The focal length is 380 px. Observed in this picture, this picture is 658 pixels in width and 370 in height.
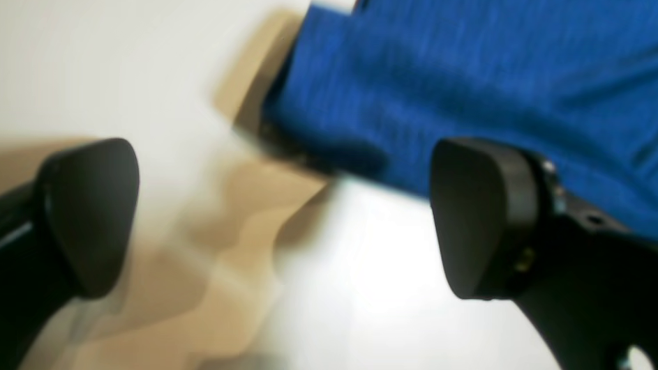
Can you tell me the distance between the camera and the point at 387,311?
0.468ft

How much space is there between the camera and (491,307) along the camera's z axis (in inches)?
6.43

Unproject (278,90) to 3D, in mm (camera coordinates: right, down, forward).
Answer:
(-16, -31, 121)

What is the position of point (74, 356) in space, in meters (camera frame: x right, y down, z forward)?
(-0.072, 0.049, 0.100)

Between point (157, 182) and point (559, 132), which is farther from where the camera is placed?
point (559, 132)

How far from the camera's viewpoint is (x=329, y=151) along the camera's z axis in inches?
5.16

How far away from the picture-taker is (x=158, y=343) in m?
0.110

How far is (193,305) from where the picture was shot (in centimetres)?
11.5

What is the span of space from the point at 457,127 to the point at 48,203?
0.145m

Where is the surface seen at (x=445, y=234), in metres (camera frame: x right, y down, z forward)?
(0.026, 0.011, 0.089)

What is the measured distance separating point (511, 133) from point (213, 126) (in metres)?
0.132

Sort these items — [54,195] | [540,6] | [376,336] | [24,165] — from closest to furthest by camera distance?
[54,195]
[24,165]
[376,336]
[540,6]

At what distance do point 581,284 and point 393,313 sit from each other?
0.282 ft

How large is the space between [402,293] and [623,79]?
0.173m

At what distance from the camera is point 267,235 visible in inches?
4.96

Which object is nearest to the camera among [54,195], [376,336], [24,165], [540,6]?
[54,195]

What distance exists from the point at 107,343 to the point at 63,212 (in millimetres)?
62

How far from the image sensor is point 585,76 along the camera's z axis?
203mm

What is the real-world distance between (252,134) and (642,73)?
0.221 m

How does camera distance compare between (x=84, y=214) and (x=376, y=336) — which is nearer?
(x=84, y=214)

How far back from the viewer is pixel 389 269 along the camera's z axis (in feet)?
0.473

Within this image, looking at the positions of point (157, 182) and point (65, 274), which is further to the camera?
point (157, 182)

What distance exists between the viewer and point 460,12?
0.168 metres
